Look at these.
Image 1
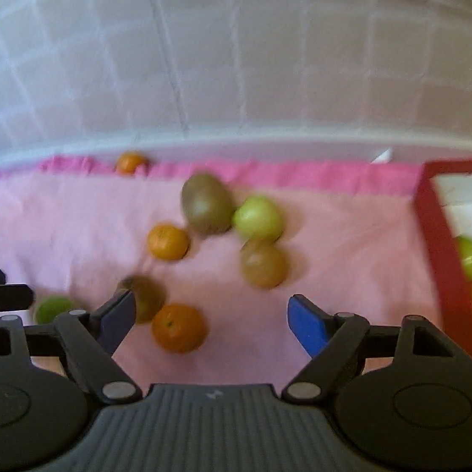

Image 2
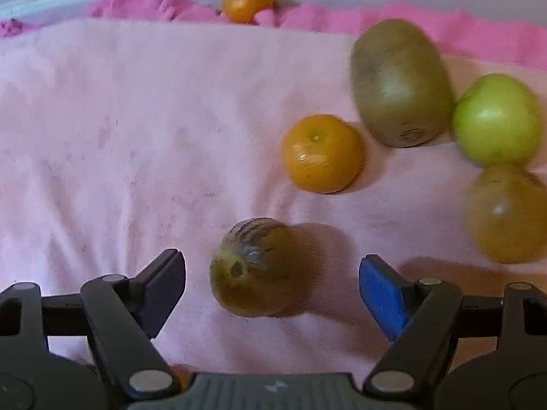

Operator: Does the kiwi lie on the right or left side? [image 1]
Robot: left
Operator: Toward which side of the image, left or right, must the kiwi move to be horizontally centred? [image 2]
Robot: left
